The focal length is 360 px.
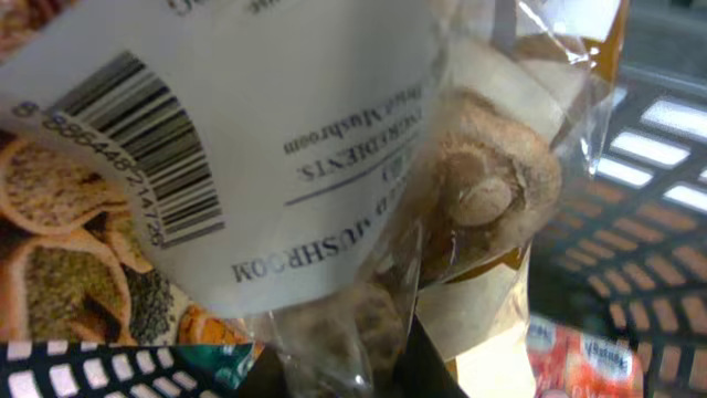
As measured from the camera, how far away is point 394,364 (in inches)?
2.53

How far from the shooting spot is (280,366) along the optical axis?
2.62 inches
